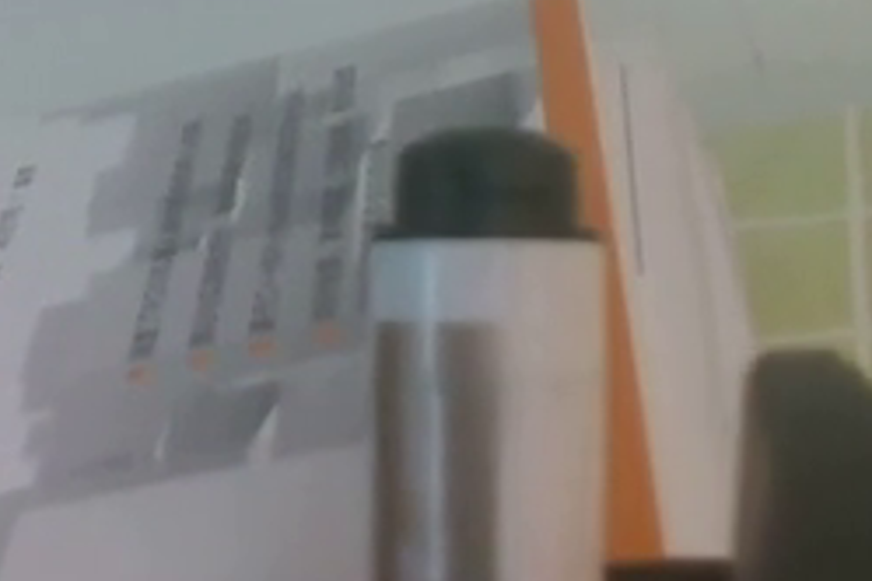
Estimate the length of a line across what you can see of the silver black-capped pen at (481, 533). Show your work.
Physical span ~ 1.7 cm
Endpoints: (369, 533), (604, 533)
Apparent span = 604 - 369 = 235 px
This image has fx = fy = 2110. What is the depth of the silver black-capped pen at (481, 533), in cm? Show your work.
Depth = focal length * physical span / apparent span = 2110 * 1.7 / 235 = 15.3 cm
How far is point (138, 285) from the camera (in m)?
0.305
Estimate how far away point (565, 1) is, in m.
0.347
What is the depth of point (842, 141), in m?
0.430
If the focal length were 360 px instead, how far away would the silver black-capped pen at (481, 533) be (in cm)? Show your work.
Depth = focal length * physical span / apparent span = 360 * 1.7 / 235 = 2.6 cm
